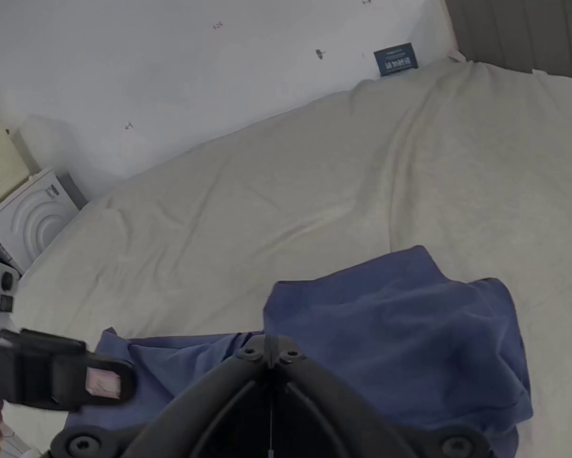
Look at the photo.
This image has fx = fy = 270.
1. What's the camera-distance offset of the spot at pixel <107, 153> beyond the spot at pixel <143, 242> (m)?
0.734 m
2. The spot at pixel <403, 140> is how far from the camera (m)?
0.424 m
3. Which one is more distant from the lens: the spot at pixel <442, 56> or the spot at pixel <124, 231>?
the spot at pixel <442, 56>
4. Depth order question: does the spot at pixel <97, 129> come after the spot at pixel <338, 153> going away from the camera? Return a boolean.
true
